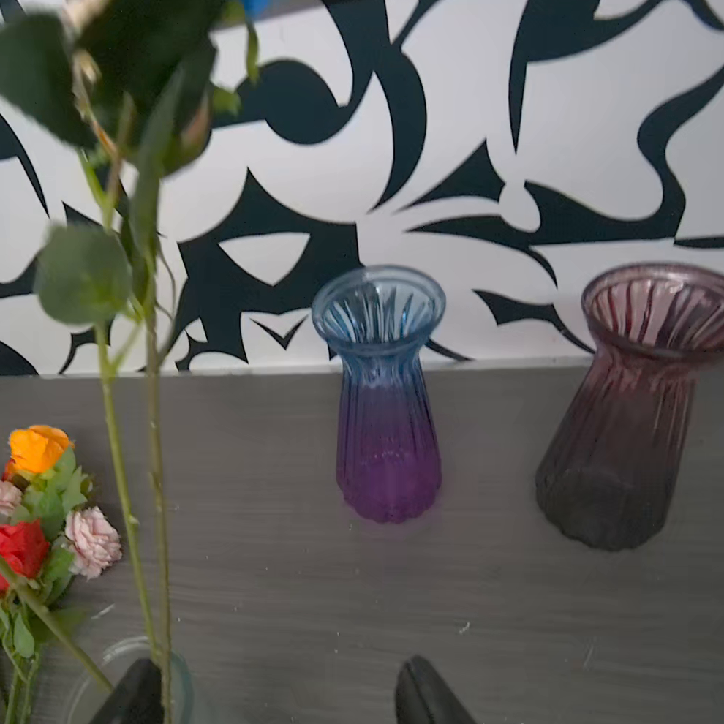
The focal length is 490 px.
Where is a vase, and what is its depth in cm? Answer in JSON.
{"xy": [628, 439], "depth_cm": 36.2}
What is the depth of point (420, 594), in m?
0.438
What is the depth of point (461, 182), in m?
0.508
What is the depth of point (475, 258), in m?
0.558
